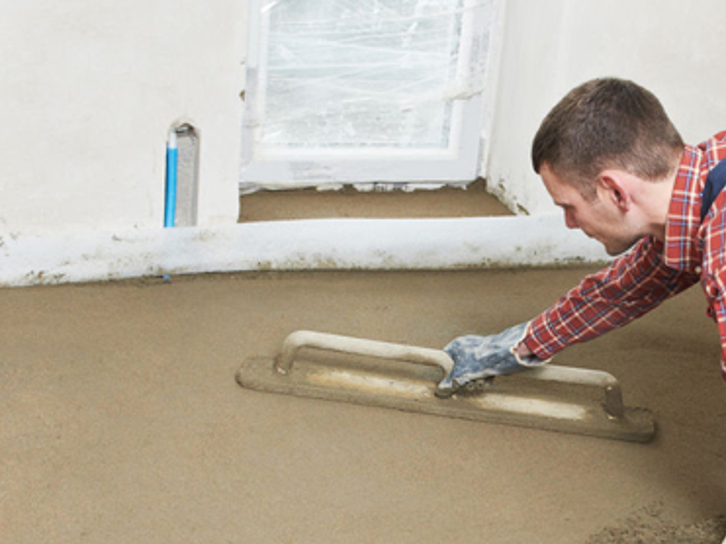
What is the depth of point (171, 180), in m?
3.125
